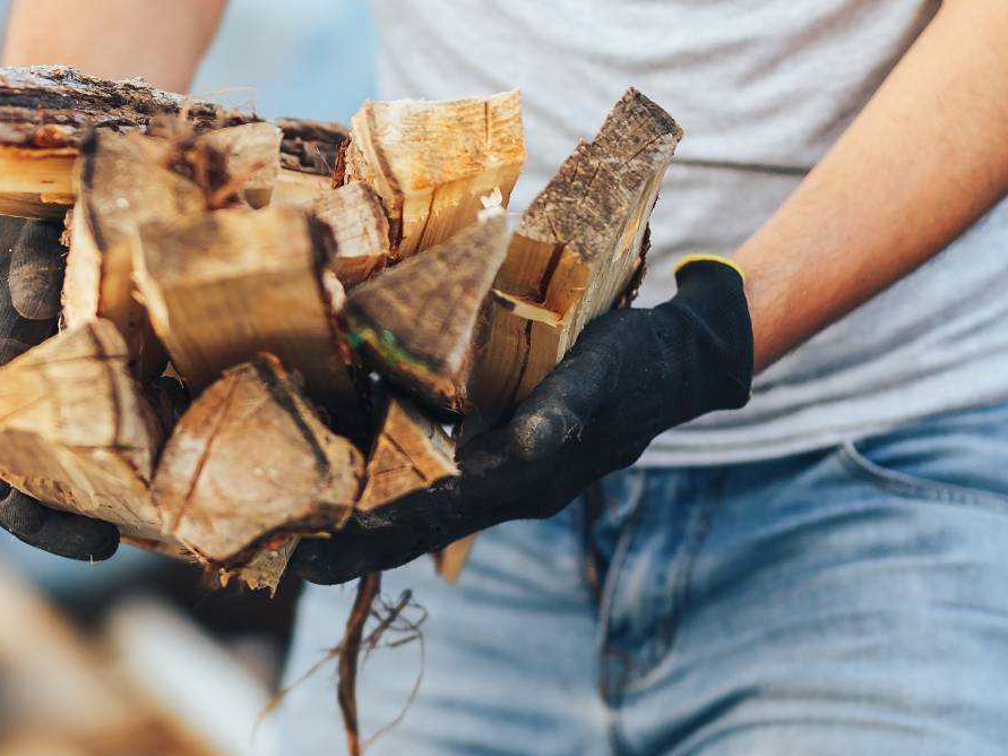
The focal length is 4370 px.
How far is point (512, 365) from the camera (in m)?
2.031
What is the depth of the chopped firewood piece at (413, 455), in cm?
195.6
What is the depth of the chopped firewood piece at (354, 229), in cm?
199.9
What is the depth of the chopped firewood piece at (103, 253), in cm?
194.1
